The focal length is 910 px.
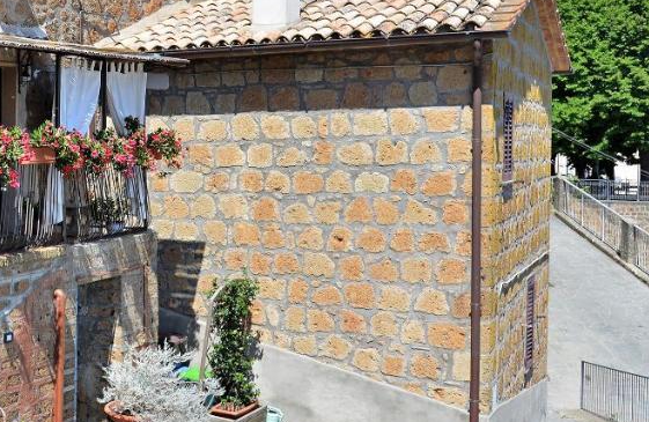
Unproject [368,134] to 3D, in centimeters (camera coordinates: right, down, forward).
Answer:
(54, -98, 1182)

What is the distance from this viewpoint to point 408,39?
1120 centimetres

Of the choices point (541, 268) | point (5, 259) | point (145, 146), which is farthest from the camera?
point (541, 268)

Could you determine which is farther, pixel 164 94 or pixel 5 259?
pixel 164 94

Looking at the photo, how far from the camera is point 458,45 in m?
11.3

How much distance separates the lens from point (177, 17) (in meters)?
14.0

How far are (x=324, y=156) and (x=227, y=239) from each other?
1.90m

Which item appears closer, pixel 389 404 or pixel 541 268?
pixel 389 404

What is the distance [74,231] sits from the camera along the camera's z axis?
1011cm

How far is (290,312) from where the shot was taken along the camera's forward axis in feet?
41.0

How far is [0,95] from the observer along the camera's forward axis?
11027 mm

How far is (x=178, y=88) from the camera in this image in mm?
13018

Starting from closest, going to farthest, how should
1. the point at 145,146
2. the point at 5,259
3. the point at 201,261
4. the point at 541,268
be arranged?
the point at 5,259
the point at 145,146
the point at 201,261
the point at 541,268

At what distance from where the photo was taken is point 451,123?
11407 millimetres

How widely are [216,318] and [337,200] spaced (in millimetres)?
2250

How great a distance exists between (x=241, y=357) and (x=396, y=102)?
3918 millimetres

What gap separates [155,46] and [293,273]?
3.72 metres

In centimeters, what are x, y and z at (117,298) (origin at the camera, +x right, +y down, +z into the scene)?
(-246, 105, 1073)

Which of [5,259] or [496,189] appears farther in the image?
[496,189]

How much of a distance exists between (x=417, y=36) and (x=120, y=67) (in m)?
3.70

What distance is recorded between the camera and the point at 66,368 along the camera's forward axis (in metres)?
9.58

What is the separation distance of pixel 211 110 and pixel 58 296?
14.1ft

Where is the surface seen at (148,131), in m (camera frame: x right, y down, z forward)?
(-2.47, -1.11, 12.60)
